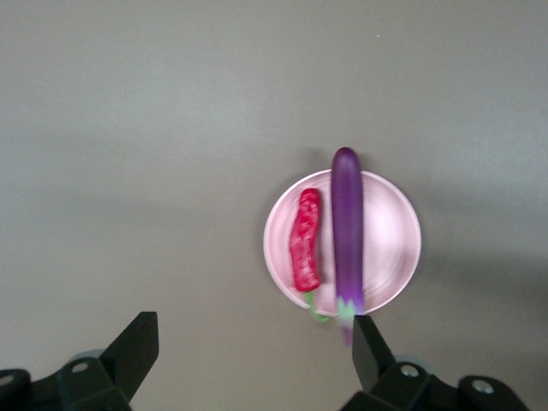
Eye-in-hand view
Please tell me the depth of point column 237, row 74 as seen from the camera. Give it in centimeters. Around 43.0 centimetres.
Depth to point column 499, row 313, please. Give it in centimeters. 44.0 centimetres or so.
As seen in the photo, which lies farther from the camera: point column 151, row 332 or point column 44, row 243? It's point column 44, row 243.
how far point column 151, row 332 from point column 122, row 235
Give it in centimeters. Around 39.2 centimetres, point to point.
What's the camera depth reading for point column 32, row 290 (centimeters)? Around 53.1 centimetres.
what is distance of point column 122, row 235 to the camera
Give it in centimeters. 49.3 centimetres.
